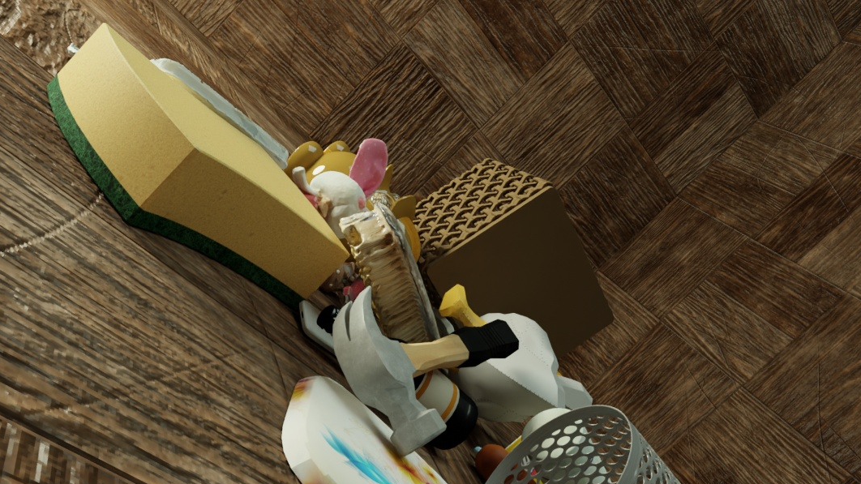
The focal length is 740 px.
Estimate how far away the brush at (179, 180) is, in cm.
66.7
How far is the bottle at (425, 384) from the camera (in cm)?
69.2
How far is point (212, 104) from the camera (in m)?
0.79
